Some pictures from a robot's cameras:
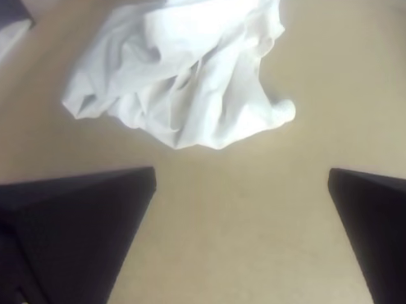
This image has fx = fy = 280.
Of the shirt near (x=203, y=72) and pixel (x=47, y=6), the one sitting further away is pixel (x=47, y=6).
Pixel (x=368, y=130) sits 24.5 centimetres from the camera.
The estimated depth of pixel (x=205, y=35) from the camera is 28.5 centimetres.
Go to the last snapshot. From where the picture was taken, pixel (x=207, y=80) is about 26.5 centimetres away.
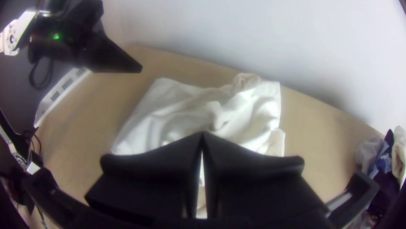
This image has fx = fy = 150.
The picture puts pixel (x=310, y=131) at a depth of 24.2 centimetres.
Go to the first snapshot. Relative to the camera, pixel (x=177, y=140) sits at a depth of 27.1 centimetres.
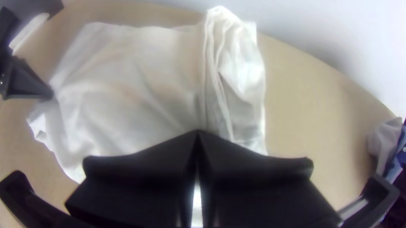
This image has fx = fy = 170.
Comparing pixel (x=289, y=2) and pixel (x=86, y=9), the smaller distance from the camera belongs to pixel (x=289, y=2).
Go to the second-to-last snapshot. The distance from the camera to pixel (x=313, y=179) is 17.1 centimetres.
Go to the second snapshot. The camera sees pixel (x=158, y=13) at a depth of 56.6 centimetres.
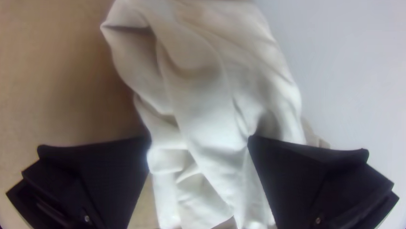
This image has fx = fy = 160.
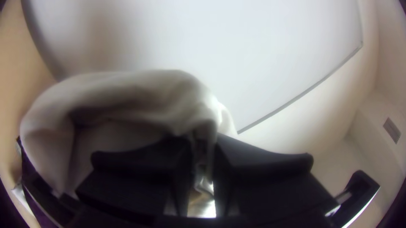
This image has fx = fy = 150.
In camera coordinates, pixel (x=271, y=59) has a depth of 42.6 centimetres.
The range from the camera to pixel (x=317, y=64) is 44.9 centimetres.
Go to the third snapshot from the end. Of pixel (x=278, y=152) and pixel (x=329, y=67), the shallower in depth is pixel (x=278, y=152).
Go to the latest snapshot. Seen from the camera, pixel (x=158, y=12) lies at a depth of 32.1 centimetres.
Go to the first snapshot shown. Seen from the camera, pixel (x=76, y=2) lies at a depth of 66.7 centimetres.
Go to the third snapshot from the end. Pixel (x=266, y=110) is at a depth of 19.2 centimetres.
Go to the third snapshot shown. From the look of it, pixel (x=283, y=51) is 24.5 centimetres from the camera.
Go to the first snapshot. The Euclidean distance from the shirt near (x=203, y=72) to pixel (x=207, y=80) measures 1.0 centimetres.
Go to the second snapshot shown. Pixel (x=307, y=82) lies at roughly 39.8 centimetres from the camera.
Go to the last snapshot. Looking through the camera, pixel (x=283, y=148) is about 70.8 centimetres away.
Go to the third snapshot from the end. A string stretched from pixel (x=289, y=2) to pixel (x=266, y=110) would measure 27.9 centimetres.
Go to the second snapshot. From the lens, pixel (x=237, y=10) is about 38.8 centimetres away.
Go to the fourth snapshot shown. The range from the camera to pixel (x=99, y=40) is 8.2 centimetres.
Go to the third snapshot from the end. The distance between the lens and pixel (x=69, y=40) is 25.8 centimetres.
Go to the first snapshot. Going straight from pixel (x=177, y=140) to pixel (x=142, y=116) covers 5.9 centimetres.
